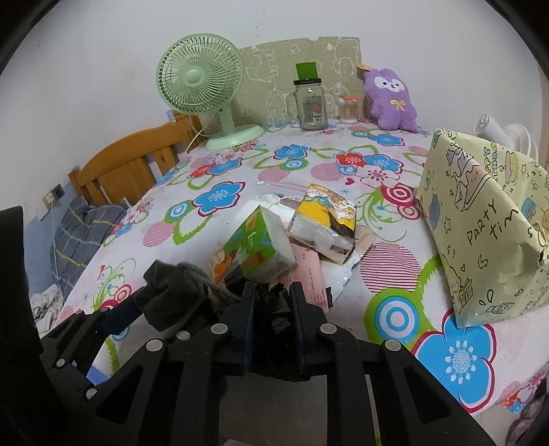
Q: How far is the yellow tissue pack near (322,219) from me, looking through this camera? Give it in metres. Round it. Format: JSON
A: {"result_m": 0.14}
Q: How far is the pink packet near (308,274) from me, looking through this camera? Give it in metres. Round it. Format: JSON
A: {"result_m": 0.14}
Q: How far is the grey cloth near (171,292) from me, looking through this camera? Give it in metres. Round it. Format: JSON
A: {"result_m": 0.12}
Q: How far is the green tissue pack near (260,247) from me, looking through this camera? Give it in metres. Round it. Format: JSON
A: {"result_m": 0.13}
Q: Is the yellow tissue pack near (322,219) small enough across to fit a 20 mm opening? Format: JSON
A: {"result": false}
